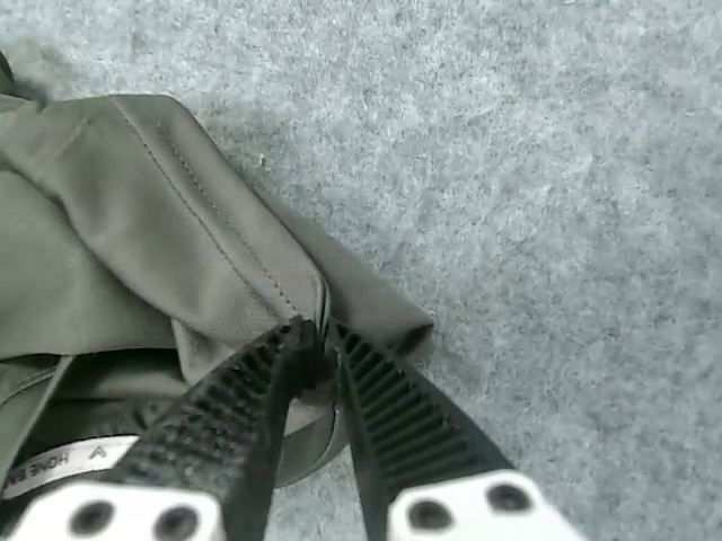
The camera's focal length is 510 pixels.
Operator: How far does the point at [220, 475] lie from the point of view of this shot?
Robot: 0.083 m
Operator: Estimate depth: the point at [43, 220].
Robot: 0.145 m
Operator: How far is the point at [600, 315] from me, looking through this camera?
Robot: 0.155 m
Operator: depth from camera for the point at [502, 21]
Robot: 0.167 m
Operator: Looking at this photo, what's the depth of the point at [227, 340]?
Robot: 0.141 m
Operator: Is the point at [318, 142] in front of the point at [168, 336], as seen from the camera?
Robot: No
